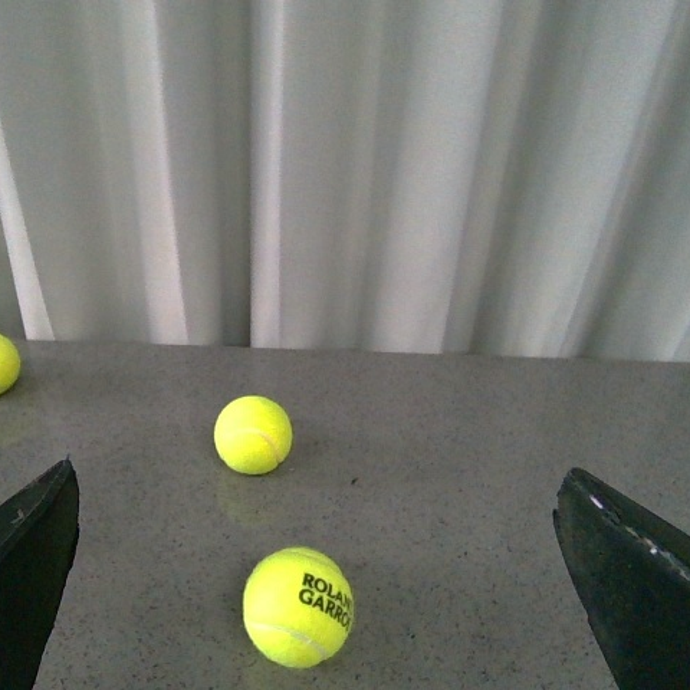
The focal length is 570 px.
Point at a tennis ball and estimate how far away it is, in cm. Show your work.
Location: (296, 590)
Opposite edges: (243, 607), (352, 607)
Size in the image = 352 - 243 = 109 px
Physical size ≈ 6.6 cm
Distance from the camera = focal length × physical size / size in the image = 570 × 6.6 / 109 = 34.5 cm
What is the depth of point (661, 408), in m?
0.609
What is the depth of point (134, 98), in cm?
56.2
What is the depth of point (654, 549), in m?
0.077
